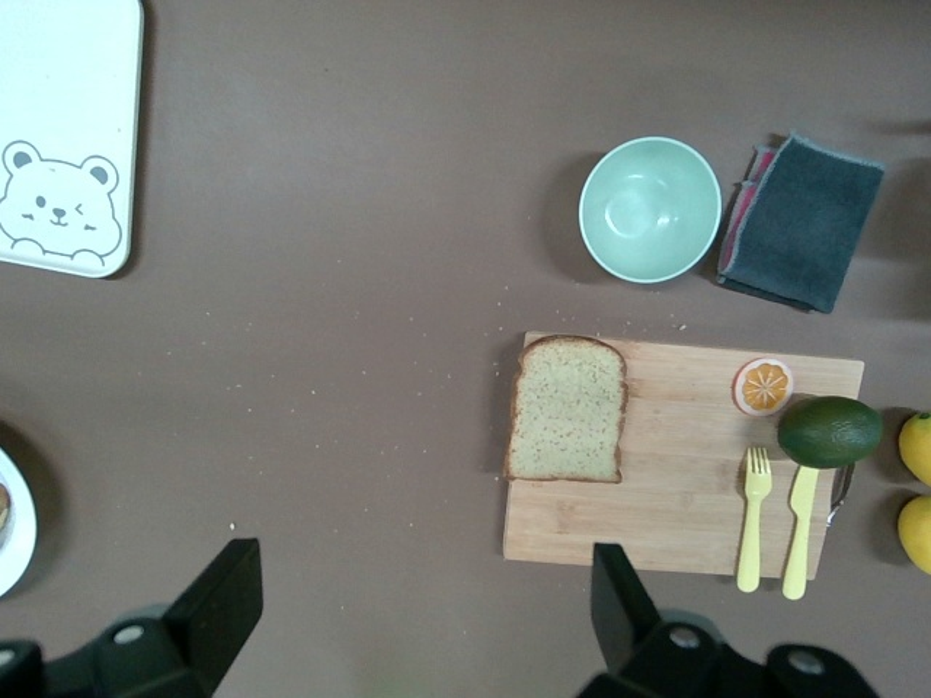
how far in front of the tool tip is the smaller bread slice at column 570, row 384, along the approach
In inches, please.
14.2

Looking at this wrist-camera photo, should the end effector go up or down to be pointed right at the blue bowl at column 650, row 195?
up

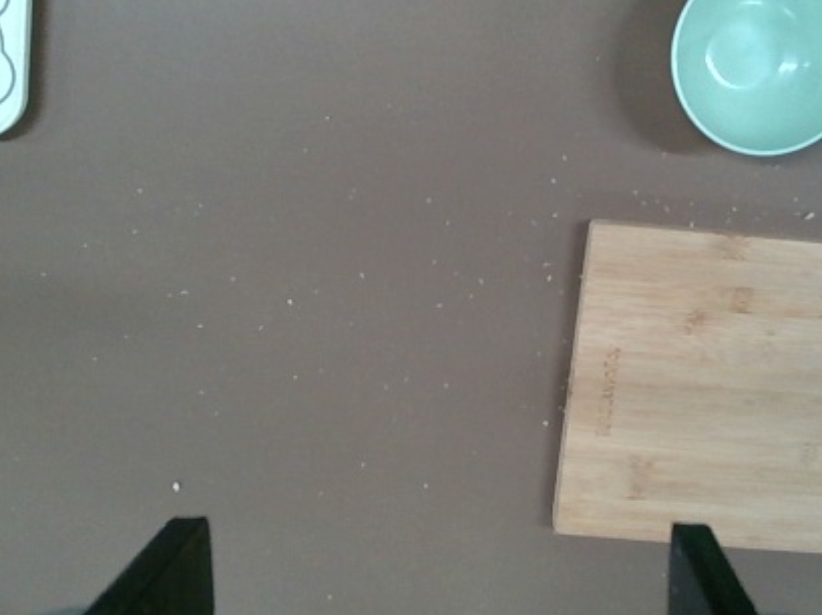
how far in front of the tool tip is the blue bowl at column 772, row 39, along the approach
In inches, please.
13.6

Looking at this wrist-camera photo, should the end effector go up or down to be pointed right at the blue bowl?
up

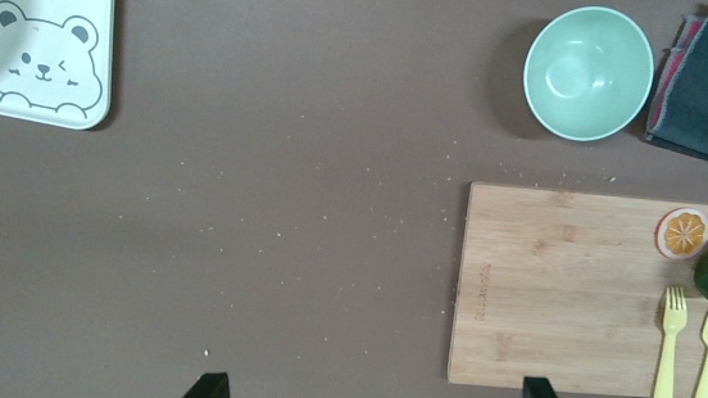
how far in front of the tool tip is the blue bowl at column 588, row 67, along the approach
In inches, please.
13.5

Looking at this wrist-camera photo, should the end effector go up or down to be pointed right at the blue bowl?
up

